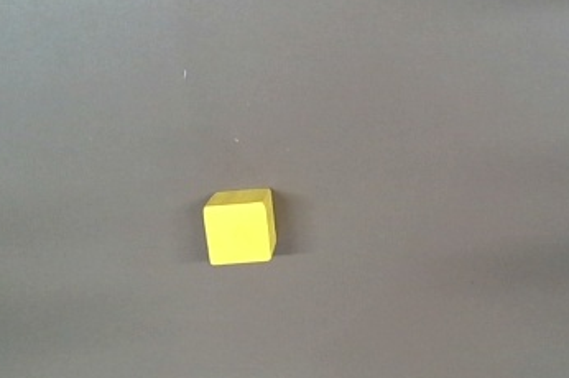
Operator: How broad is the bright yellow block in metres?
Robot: 0.053 m.
